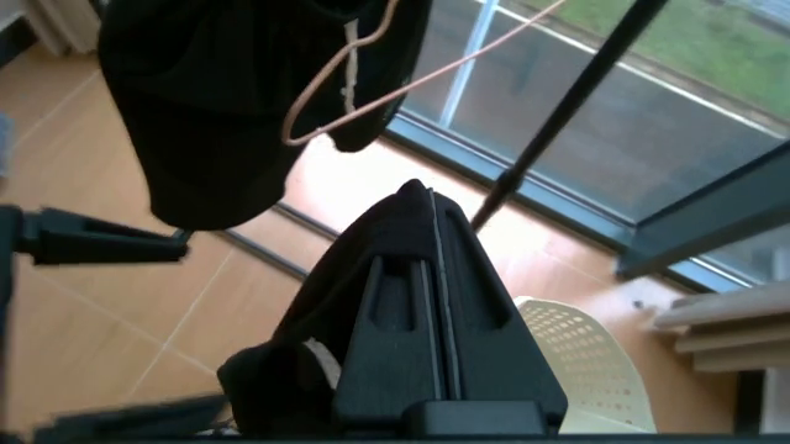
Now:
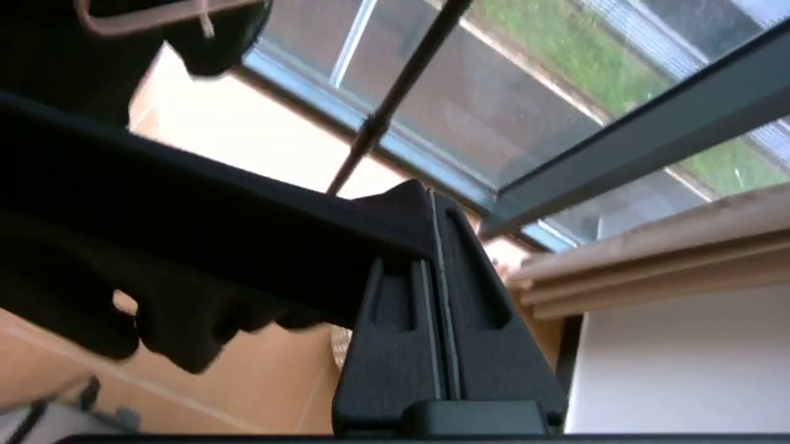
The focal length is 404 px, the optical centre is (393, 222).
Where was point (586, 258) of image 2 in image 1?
[762, 300]
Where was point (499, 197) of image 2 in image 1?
[638, 231]
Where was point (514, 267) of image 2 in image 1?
[663, 309]
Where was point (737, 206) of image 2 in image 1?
out of view
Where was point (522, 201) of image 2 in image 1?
[670, 235]
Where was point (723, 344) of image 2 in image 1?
out of view
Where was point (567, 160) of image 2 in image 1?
[726, 187]
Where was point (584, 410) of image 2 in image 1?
out of view
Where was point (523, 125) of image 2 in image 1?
[666, 151]
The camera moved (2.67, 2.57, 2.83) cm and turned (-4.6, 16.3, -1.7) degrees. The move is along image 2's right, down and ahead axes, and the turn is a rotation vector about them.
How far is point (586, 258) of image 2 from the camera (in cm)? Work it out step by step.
Match in image 1: (762, 300)
Lens distortion: small
With the camera's turn undone = (762, 300) rotated by (4.6, -16.3, 1.7) degrees = (587, 263)
Parallax in y = 263 - 258 = 5 px, too small to triangulate
Estimated depth ≈ 124.2 cm
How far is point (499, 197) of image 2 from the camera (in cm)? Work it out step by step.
Match in image 1: (638, 231)
Lens distortion: small
With the camera's turn undone = (638, 231) rotated by (4.6, -16.3, 1.7) degrees = (501, 204)
Parallax in y = 204 - 197 = 7 px, too small to triangulate
Estimated depth ≈ 153.5 cm
